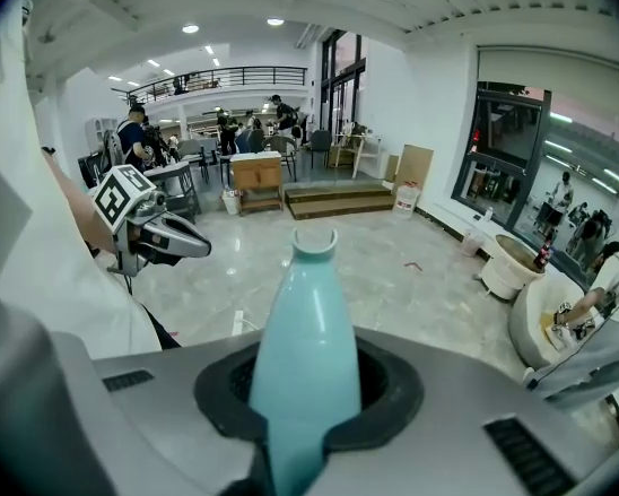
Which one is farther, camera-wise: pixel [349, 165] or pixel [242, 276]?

pixel [349, 165]

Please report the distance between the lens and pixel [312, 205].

2.26 meters

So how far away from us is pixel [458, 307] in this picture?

1.07 meters

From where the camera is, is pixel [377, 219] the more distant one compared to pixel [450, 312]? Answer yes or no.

yes

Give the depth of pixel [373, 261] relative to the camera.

1.52 meters

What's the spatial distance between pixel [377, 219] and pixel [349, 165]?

2.03 meters

